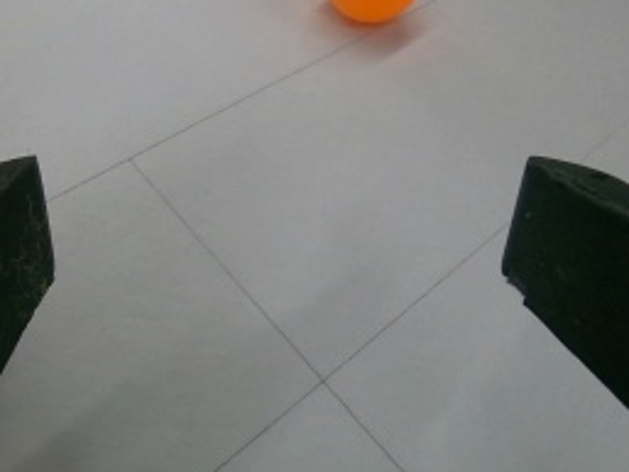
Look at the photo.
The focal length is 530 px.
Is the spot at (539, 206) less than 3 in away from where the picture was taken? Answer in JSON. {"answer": false}
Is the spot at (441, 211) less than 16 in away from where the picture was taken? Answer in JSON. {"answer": true}
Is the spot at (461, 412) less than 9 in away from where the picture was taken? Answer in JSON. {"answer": true}
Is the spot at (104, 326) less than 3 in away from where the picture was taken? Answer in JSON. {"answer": false}
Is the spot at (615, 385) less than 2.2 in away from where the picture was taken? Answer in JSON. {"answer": false}
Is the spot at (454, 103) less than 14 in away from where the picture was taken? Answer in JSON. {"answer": true}
